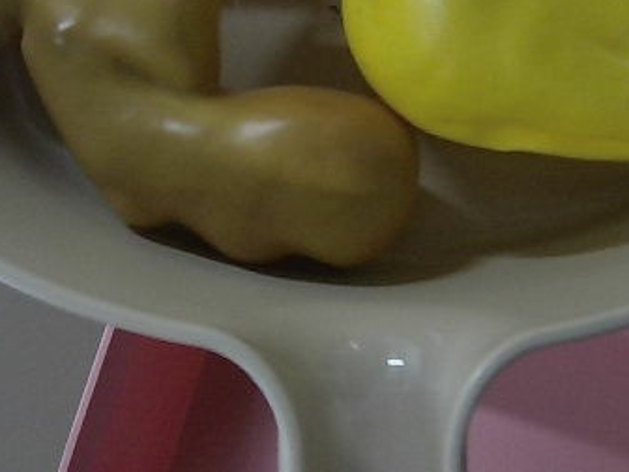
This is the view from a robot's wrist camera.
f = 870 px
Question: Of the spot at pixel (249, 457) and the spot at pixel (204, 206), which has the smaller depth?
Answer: the spot at pixel (204, 206)

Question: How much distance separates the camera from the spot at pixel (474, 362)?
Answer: approximately 0.130 m

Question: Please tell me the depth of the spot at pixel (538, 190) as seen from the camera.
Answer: approximately 0.173 m

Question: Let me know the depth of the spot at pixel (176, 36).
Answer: approximately 0.151 m

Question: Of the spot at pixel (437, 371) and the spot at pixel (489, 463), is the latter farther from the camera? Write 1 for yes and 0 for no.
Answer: 1

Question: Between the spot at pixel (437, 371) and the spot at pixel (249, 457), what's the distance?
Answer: approximately 0.302 m

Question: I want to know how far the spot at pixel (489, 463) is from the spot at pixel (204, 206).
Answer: approximately 0.281 m

